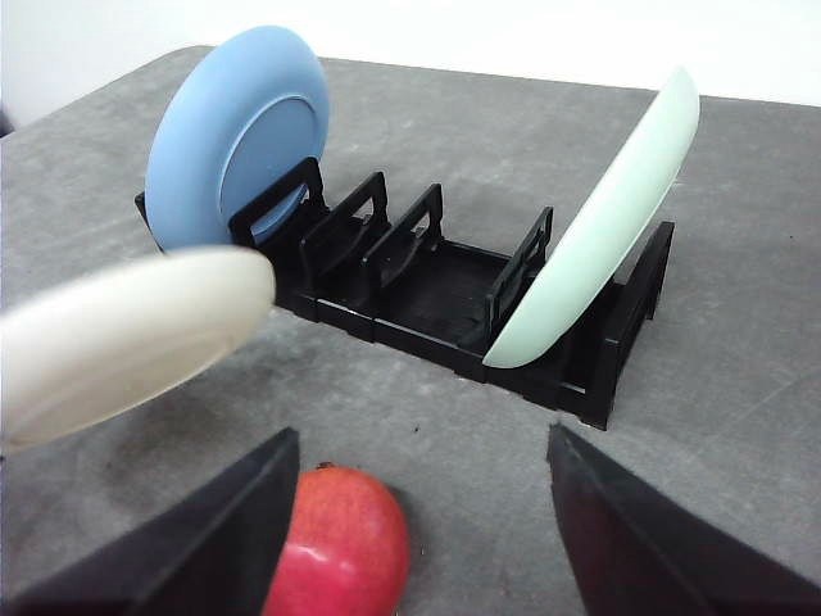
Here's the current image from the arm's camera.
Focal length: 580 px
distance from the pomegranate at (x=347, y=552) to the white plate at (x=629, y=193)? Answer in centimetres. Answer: 19.8 centimetres
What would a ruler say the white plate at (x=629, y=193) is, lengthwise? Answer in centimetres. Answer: 16.2 centimetres
